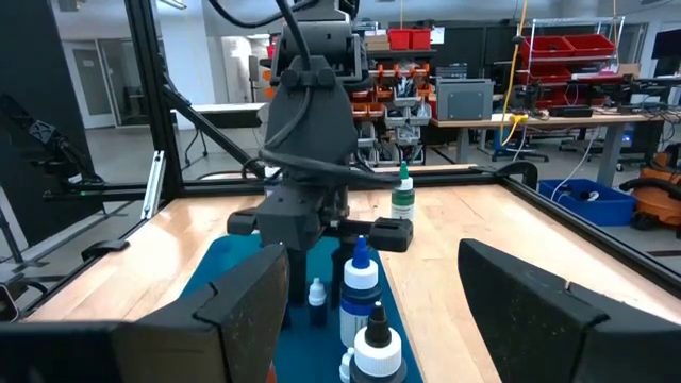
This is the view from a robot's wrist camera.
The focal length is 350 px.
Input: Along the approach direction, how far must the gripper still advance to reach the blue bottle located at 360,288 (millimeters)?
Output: 130mm
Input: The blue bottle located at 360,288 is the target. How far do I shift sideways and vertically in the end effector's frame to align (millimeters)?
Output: right 4mm, then down 109mm
